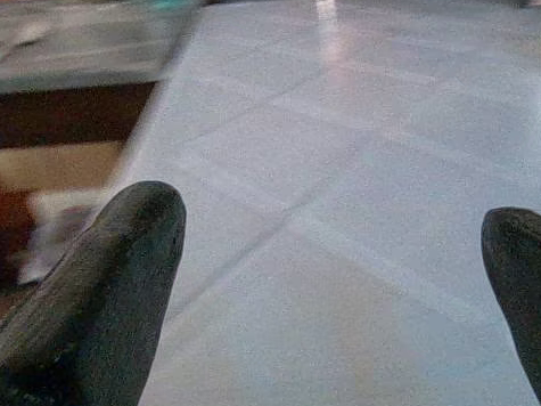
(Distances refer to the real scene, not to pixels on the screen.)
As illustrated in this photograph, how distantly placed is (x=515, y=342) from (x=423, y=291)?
88 millimetres

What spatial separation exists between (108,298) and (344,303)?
0.120m

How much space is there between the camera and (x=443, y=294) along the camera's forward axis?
172 millimetres

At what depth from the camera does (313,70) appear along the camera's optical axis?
0.418 metres

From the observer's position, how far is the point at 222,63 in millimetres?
459

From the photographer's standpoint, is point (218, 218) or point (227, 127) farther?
point (227, 127)

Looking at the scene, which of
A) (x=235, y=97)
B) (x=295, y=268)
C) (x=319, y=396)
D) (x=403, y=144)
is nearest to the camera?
(x=319, y=396)

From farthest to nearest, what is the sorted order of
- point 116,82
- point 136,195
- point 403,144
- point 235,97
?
point 116,82 > point 235,97 > point 403,144 > point 136,195

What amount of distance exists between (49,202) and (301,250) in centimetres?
102.5

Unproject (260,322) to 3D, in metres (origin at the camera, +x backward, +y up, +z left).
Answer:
(-0.168, -0.043, 0.004)

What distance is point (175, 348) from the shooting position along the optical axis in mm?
161

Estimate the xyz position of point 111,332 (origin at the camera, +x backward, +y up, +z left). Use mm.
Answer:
(-67, -18, 22)

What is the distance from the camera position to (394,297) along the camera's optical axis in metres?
0.173

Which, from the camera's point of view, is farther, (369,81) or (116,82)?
(116,82)

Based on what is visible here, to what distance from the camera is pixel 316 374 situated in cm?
14.8

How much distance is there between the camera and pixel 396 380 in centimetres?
14.3

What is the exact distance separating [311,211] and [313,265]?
1.56 inches

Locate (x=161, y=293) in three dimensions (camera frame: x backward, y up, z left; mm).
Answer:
(-89, -17, 20)

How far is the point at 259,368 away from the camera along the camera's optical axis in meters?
0.151

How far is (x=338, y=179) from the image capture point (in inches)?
9.84

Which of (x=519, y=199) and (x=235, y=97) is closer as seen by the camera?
(x=519, y=199)

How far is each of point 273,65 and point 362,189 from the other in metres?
0.239

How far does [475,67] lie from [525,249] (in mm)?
361
